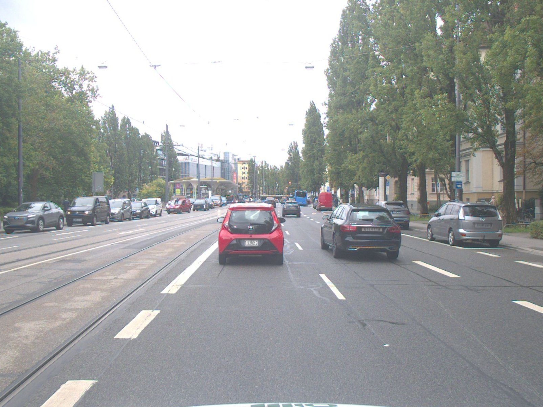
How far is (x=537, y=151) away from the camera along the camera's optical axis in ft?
131

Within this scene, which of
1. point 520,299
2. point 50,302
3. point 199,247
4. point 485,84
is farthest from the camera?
point 485,84

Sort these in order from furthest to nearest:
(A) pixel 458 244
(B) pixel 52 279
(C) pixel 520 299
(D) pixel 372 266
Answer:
(A) pixel 458 244
(D) pixel 372 266
(B) pixel 52 279
(C) pixel 520 299

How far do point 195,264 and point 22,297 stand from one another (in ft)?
16.5

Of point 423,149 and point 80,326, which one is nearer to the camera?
point 80,326

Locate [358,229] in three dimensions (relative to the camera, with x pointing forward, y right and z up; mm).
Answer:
(13925, 2205, -616)

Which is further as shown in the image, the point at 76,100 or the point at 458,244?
the point at 76,100

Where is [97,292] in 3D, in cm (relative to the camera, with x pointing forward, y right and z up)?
(908, -290, -141)

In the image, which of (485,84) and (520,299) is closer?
(520,299)

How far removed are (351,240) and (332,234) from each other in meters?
0.50

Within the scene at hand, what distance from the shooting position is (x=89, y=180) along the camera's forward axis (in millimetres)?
67211

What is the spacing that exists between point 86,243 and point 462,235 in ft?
44.6

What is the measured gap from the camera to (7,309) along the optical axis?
25.5 ft

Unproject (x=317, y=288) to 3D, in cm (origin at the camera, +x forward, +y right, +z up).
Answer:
(982, 81, -145)

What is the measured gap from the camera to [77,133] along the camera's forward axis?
6321cm

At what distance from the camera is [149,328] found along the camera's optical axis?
21.6 feet

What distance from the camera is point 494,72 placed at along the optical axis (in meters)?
23.6

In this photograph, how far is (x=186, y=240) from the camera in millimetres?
21294

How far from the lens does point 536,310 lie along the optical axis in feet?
26.7

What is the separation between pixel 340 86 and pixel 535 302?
7126 cm

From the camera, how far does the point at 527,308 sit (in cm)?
824

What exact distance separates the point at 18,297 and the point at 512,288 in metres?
8.66

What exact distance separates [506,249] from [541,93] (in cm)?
577
